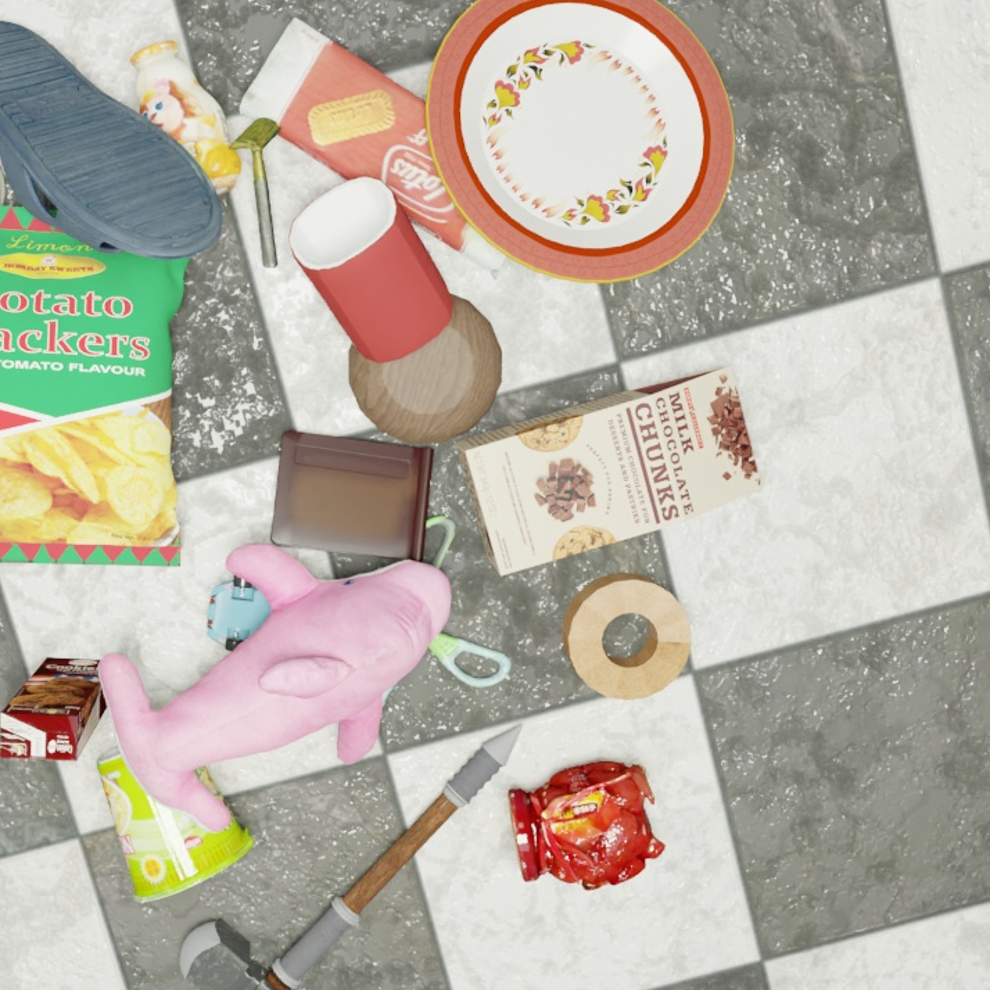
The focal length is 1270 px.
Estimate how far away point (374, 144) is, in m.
0.898
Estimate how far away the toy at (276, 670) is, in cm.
88.7
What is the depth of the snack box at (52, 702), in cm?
91.6
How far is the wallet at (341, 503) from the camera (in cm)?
95.2
